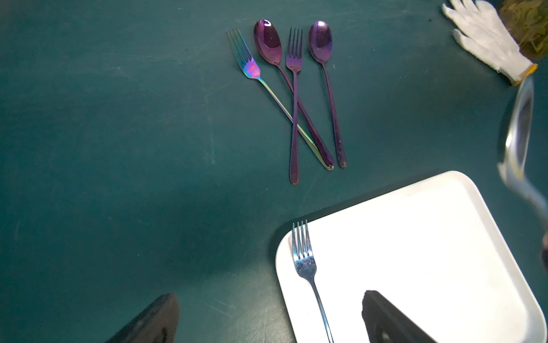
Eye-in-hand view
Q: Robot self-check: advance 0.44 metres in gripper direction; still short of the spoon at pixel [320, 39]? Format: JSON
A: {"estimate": false}
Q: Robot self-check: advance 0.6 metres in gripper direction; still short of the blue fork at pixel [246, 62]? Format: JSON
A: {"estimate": false}
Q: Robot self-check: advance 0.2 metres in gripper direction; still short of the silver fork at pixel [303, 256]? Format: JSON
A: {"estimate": false}
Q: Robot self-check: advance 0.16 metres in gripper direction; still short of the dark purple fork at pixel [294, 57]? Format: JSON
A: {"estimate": true}
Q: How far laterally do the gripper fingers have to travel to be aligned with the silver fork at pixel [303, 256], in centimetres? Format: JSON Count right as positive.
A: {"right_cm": 3.4}
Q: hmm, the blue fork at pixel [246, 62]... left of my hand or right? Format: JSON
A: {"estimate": "left"}
